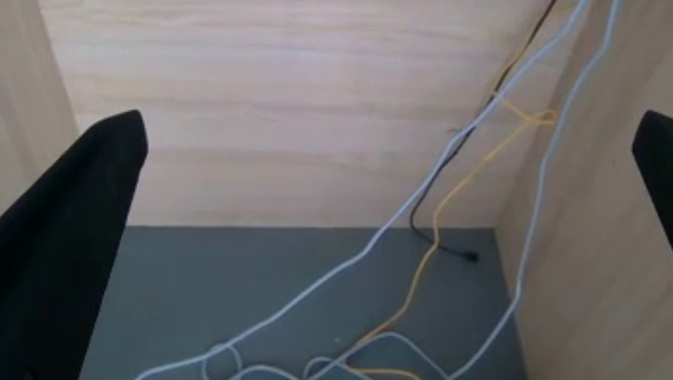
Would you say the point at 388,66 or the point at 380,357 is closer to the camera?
the point at 388,66

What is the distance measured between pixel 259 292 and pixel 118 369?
9.41 inches

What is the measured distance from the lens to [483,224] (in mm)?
1193

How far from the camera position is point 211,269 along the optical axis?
111.6 centimetres

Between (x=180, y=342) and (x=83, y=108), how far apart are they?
0.383 meters

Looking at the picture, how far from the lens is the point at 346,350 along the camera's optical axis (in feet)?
3.468

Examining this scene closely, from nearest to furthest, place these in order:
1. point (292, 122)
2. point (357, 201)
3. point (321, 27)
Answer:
point (321, 27) → point (292, 122) → point (357, 201)

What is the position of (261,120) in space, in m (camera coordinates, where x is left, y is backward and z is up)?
(0.110, -0.984, 0.100)

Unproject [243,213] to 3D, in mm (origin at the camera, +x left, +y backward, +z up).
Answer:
(157, -1142, -43)

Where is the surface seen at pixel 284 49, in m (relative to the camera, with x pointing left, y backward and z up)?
(0.069, -0.887, 0.187)

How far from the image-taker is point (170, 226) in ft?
3.801

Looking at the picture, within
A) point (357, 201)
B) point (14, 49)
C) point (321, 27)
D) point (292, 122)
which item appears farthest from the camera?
point (357, 201)

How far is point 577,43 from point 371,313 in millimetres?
526

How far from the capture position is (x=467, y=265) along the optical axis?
3.778 feet

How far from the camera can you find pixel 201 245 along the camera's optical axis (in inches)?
44.88

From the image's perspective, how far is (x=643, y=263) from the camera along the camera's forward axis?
2.482 feet

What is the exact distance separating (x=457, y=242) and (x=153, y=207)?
0.531m

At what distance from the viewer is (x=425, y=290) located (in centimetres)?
112.0

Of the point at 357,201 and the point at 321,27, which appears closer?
the point at 321,27

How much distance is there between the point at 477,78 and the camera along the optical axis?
0.935 meters

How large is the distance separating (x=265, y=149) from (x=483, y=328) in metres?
0.459

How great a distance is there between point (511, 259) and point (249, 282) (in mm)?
441

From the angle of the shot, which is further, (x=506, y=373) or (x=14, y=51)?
(x=506, y=373)
